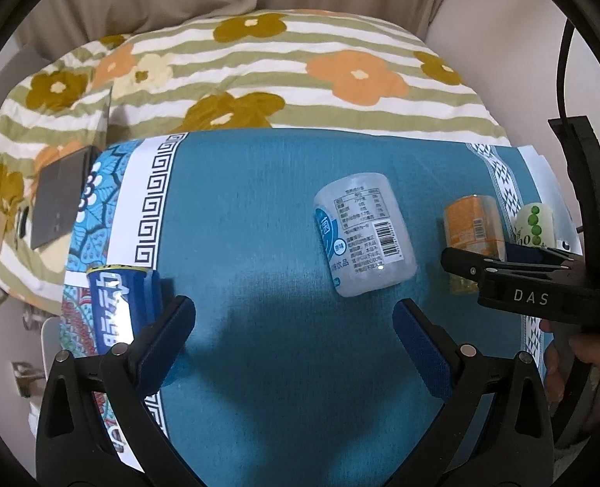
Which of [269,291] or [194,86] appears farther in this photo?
[194,86]

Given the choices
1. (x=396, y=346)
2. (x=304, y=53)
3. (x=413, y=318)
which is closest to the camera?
(x=413, y=318)

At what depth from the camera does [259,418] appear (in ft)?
0.510

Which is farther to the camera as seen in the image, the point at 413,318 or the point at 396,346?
the point at 396,346

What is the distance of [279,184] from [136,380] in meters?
0.191

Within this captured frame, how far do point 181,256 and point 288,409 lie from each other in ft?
0.515

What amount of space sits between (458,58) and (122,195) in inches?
51.60

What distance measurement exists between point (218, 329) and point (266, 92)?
53.9 cm

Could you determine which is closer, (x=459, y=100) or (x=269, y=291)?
(x=269, y=291)

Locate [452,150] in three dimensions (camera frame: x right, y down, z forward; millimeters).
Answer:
(205, -121, 255)

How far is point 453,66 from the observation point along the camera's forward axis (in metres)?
0.725

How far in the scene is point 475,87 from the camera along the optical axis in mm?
657

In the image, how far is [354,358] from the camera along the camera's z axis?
176mm

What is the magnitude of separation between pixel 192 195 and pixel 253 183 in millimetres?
59

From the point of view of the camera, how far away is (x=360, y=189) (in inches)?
5.96

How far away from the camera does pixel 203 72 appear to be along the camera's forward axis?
520mm

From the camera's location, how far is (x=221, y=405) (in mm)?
156

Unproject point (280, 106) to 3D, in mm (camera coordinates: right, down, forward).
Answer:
(-43, -310, 482)

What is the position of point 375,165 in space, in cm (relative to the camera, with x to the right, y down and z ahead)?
(7.8, -7.9, 22.8)

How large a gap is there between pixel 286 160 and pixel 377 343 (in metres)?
0.186

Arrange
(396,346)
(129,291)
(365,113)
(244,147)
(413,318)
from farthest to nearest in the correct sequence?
(365,113) > (244,147) > (396,346) > (129,291) > (413,318)

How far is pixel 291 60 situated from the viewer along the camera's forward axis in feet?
1.751

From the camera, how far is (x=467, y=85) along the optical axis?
0.563m
